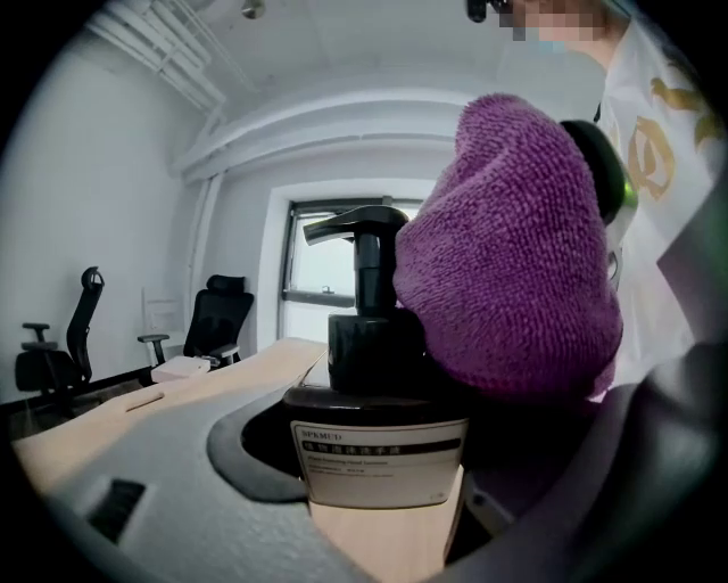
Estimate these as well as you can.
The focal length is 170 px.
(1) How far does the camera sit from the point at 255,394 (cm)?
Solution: The depth is 33.8 centimeters.
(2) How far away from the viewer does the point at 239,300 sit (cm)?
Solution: The camera is 111.7 centimeters from the point at 239,300.
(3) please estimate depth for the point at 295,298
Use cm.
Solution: I'd say 145.0 centimeters.
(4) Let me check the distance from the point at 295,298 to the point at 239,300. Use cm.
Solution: 46.4 centimeters or so.
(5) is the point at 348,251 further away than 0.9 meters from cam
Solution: Yep.
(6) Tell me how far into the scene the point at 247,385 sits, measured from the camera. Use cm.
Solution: 36.4 centimeters or so.
